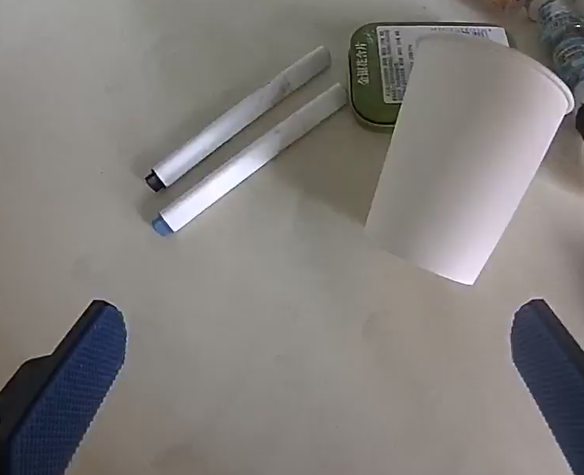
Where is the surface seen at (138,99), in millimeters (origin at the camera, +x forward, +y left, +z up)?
(266, 91, 79)

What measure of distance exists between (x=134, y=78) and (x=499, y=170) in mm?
213

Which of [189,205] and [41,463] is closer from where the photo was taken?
[41,463]

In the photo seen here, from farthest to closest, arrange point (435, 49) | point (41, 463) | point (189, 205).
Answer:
point (189, 205), point (435, 49), point (41, 463)

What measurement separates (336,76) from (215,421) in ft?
0.625

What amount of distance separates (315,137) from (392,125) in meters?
0.041

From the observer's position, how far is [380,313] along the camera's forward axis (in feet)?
0.723

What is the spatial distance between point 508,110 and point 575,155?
10.0 centimetres

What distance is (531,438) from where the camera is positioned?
0.196 m

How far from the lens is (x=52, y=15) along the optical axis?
296mm

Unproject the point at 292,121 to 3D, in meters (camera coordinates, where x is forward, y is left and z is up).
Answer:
(0.248, 0.000, 0.060)

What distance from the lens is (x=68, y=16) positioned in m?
0.293

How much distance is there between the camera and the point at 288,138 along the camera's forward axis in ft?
0.808

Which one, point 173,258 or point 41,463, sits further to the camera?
point 173,258

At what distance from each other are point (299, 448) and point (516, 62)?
18.6 centimetres

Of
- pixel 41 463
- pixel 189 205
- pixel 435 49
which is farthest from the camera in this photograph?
pixel 189 205

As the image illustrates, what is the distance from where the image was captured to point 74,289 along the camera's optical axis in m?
0.239

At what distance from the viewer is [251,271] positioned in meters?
0.232

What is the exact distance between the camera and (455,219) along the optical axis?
181 mm

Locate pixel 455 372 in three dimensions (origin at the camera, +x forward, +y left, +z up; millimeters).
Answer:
(209, -75, -64)

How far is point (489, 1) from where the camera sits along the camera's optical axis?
0.844 ft

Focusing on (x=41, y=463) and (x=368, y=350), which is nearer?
(x=41, y=463)

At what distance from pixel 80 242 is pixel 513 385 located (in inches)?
9.13
